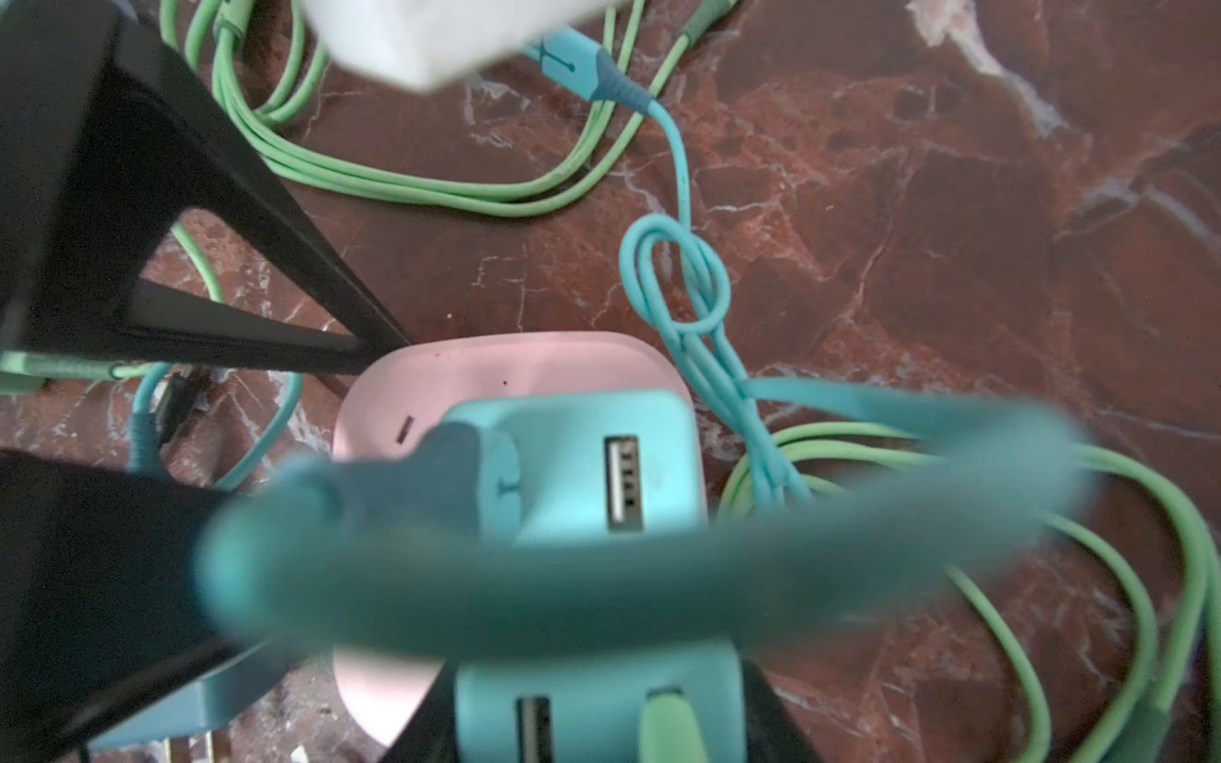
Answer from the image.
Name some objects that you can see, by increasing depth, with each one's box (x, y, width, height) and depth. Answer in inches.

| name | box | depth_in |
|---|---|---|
| blue power adapter | [446, 390, 300, 373] | 2.5 |
| teal USB cable | [128, 363, 175, 128] | 5.1 |
| teal USB cable | [526, 27, 128, 87] | 5.6 |
| green cable | [213, 0, 478, 217] | 5.9 |
| green cable | [254, 46, 75, 80] | 6.1 |

